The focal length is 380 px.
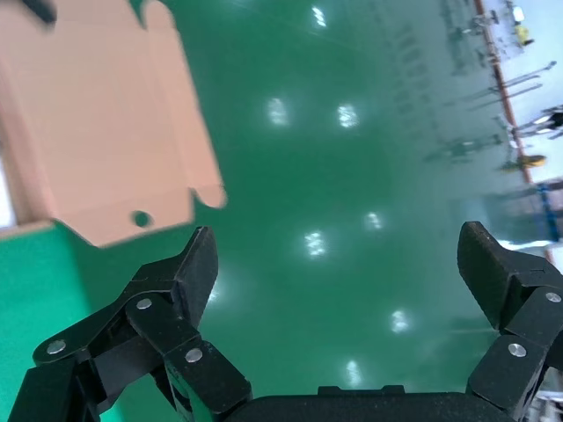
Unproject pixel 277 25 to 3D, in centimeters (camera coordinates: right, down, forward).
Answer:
(-0.7, -39.8, 82.5)

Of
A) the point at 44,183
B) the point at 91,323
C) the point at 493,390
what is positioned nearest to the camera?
the point at 493,390

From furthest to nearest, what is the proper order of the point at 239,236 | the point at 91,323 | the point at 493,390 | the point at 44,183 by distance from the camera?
1. the point at 239,236
2. the point at 44,183
3. the point at 91,323
4. the point at 493,390

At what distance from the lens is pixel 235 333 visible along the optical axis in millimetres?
548

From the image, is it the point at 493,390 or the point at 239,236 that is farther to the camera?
the point at 239,236

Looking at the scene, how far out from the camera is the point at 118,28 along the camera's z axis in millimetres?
518

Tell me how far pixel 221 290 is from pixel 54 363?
467 millimetres

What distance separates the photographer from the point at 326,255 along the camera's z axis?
29.82 inches

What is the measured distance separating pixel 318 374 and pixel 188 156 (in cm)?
41.8

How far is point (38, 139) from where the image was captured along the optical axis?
0.42 meters

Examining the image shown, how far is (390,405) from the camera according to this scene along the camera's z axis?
2.61 inches

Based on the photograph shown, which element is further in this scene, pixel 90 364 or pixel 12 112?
pixel 12 112

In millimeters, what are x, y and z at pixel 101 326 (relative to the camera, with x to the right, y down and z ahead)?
(-44, 28, 97)

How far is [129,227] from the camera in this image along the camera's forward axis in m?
0.47

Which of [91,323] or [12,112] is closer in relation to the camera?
[91,323]

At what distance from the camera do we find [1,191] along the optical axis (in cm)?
43.1

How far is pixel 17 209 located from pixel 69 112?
121 millimetres

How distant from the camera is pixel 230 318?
0.55m

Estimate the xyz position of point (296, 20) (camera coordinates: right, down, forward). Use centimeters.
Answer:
(3.7, -44.1, 89.0)

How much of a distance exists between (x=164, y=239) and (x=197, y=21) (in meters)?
0.38

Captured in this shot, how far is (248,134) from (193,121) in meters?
0.12

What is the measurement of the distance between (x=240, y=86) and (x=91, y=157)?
0.31 meters

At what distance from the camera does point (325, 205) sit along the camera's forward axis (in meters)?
0.79
